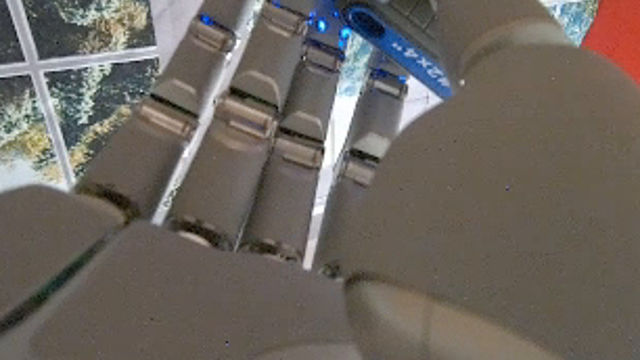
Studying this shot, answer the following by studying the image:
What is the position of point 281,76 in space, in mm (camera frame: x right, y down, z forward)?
(-10, -26, 123)

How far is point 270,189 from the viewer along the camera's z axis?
0.404 ft

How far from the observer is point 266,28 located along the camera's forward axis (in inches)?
4.96

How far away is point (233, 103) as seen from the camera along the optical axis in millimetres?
117

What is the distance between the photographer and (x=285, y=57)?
0.408 feet

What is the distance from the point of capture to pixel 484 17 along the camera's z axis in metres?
0.084

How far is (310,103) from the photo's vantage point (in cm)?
13.3

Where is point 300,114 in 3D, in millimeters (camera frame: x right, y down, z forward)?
(-6, -18, 132)

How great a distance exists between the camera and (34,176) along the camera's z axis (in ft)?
1.761

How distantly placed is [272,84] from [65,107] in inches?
18.35

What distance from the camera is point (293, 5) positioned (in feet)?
0.417

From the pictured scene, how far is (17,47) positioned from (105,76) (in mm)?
80

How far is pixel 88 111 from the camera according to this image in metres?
0.518

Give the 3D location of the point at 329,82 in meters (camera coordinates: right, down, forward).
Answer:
(0.003, -0.027, 0.137)
